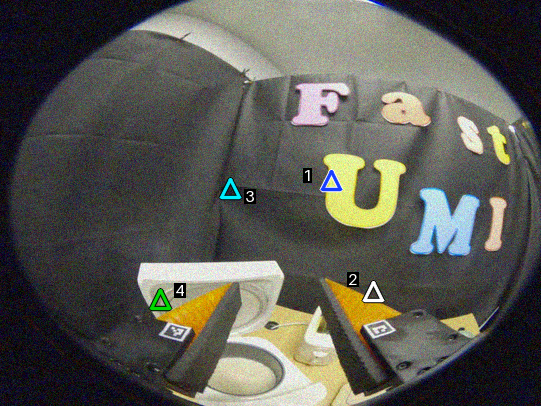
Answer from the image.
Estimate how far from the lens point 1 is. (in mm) 750
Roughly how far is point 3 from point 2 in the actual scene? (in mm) 946
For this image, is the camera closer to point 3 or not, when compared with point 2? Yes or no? no
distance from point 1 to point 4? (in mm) 757
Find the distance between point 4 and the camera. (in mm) 217
